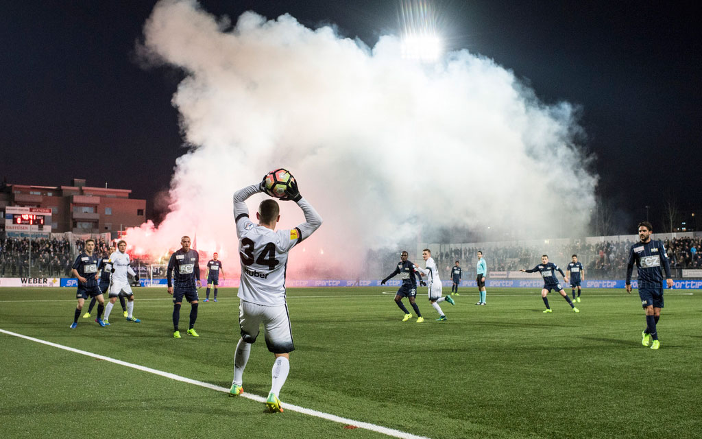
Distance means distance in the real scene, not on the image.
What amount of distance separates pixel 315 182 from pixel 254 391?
2398 inches

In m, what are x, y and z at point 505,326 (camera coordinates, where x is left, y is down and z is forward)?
(-4.09, 2.82, 14.84)

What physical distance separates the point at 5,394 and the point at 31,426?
1.78 m

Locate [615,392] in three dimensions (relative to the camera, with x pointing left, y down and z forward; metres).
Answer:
(-3.17, 2.07, 6.71)

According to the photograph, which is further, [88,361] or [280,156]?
[280,156]

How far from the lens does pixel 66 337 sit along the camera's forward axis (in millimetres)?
12492

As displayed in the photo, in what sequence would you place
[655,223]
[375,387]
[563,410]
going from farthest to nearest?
[655,223]
[375,387]
[563,410]

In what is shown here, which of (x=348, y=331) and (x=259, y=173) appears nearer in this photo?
(x=348, y=331)

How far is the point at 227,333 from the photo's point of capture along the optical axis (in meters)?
13.3

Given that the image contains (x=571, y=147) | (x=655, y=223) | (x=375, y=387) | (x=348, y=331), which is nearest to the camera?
(x=375, y=387)

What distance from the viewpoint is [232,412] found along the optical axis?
573 cm

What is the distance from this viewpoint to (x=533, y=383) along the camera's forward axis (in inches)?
288

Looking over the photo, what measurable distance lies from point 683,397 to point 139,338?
404 inches

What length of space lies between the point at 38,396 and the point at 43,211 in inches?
2412

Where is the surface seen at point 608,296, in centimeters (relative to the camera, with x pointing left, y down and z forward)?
(-1401, 420, 3050)

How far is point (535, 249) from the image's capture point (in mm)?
52156

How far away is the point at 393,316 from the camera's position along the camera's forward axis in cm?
1809

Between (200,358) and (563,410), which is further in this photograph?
(200,358)

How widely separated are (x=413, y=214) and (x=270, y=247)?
6254 cm

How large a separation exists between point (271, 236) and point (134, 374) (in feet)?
11.7

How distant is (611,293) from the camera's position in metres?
34.8

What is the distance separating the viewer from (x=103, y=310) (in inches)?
640

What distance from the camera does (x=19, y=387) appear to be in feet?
22.9
